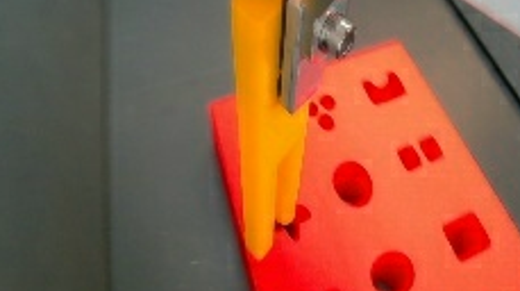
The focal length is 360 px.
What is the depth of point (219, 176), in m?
0.389
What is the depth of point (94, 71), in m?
0.431
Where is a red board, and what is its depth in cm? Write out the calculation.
Location: (405, 237)
Opposite edges: (249, 268), (468, 152)
Span in the image = √((468 − 249)² + (268 − 152)²) = 248 px
Physical span ≈ 22.8 cm
Depth = focal length × physical span ÷ span in the image = 360 × 22.8 ÷ 248 = 33.1 cm
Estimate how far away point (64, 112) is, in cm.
37.1
